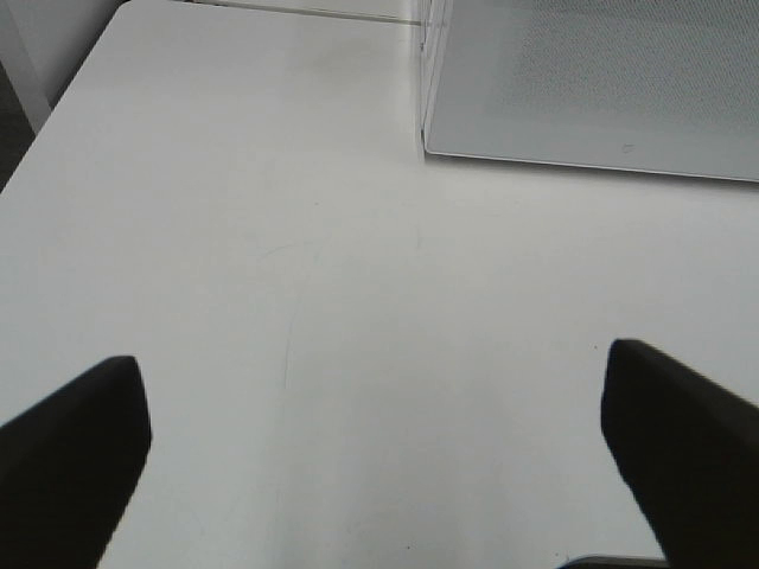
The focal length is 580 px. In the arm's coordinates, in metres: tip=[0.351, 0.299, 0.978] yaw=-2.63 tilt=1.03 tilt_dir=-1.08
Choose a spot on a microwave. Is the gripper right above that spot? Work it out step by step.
Microwave: at (593, 83)
Spot straight below the gripper: below the picture
Gap right in the picture ≈ 0.183 m
Gap up in the picture ≈ 0.351 m
Picture right, in the arm's axes = (cos(yaw), sin(yaw)) = (cos(-2.63), sin(-2.63)) = (-0.872, -0.490)
Picture up, in the arm's axes = (-sin(yaw), cos(yaw)) = (0.490, -0.872)
Move = gap right × picture right + gap up × picture up = 0.183 × (-0.872, -0.490) + 0.351 × (0.490, -0.872) = (0.012, -0.396) m
New position = tip + move = (0.351, 0.299) + (0.012, -0.396) = (0.363, -0.097) m
Distance to move = √(0.012² + (-0.396)²) = 0.396 m
Lined up (within 0.02 m)? 0.396 ≥ 0.02, so no
